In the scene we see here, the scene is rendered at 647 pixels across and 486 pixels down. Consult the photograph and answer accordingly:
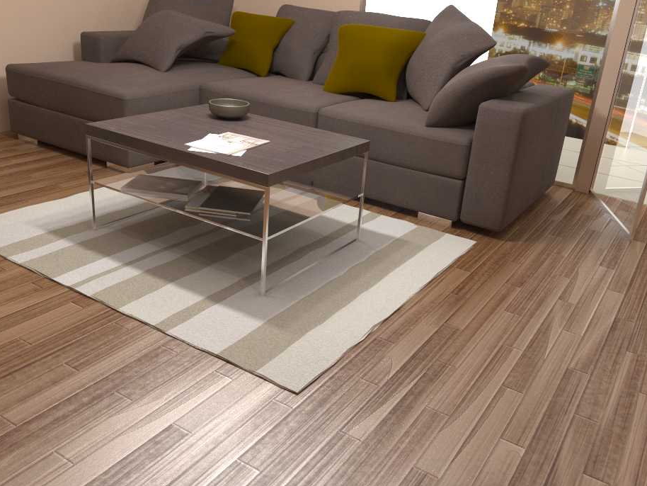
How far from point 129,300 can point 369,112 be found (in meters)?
1.97

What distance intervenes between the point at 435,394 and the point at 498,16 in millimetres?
3408

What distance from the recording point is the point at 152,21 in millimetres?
4757

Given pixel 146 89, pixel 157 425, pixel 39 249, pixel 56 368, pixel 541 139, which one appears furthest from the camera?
pixel 146 89

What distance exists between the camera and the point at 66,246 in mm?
3038

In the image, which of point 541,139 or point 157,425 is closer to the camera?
point 157,425

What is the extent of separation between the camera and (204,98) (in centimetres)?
443

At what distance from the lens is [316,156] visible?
2.83m

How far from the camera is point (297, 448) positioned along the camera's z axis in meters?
1.89

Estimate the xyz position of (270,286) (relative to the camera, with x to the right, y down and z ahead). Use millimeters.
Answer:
(-240, 195, 2827)

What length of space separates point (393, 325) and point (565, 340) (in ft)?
2.35

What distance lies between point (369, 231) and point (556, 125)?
58.4 inches

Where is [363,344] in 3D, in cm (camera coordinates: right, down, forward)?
(16, 40, 245)

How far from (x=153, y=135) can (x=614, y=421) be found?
2250mm

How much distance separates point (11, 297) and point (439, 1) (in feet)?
12.3

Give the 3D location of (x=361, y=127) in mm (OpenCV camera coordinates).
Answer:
(231, -700, 3806)

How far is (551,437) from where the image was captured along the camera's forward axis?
79.7 inches

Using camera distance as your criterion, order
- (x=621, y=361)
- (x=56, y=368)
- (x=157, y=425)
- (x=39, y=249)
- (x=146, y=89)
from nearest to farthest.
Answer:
(x=157, y=425) → (x=56, y=368) → (x=621, y=361) → (x=39, y=249) → (x=146, y=89)

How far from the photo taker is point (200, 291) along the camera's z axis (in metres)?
2.73

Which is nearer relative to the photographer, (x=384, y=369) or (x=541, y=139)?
(x=384, y=369)

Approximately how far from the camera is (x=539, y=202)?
430 cm

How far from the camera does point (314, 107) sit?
3.98 meters

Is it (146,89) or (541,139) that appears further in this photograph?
(146,89)
